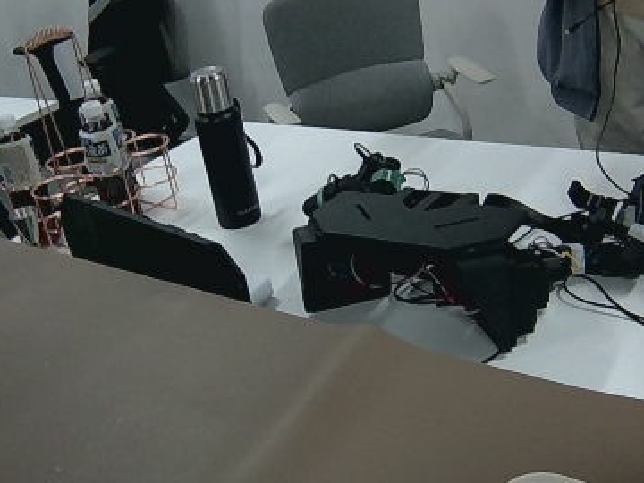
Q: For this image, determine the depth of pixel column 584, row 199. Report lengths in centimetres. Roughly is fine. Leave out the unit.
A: 101
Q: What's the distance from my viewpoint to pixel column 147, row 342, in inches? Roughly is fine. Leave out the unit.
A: 34
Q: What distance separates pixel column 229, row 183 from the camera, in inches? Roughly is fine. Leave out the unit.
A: 50
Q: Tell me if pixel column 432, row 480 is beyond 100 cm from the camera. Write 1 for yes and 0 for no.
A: 0
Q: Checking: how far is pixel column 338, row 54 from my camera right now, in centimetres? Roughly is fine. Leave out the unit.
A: 226
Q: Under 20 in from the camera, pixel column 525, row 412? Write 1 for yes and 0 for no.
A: 0
